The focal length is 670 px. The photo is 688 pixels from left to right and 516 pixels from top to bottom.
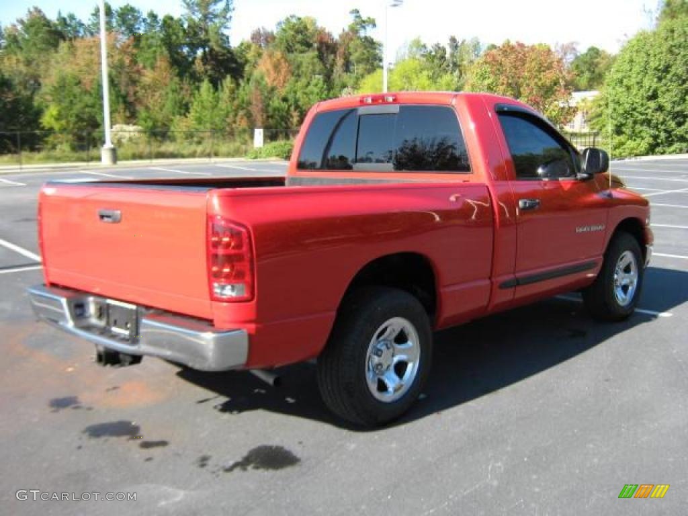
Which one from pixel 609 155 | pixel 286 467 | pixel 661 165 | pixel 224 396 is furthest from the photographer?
pixel 661 165

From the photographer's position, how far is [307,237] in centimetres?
329

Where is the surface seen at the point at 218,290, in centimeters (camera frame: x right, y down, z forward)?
(-59, 15, 315)

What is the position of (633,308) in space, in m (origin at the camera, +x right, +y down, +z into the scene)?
(2.66, 0.46, 6.12)

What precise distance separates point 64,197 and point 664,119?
38.6 metres

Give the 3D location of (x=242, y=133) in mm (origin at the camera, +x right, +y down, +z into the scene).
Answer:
(-6402, -7890, 42125)

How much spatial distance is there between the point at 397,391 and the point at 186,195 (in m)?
1.69

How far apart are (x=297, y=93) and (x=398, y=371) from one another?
44.2m

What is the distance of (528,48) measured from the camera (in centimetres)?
3859

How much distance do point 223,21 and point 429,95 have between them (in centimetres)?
6792

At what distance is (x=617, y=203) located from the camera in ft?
18.6

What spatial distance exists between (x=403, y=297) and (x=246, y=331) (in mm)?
1073

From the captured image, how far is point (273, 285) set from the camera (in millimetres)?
3203

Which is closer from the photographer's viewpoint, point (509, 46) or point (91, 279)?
point (91, 279)

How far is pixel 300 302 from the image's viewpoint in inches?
132

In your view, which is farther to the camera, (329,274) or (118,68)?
(118,68)

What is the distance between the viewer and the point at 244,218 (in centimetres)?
308

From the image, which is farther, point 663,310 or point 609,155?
point 663,310

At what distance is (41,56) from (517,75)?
40.0 meters

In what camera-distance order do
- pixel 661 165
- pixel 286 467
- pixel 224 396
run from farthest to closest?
pixel 661 165 > pixel 224 396 > pixel 286 467

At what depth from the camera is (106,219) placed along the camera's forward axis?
11.9ft

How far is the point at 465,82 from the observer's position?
53.4 meters

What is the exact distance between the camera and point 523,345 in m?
5.46
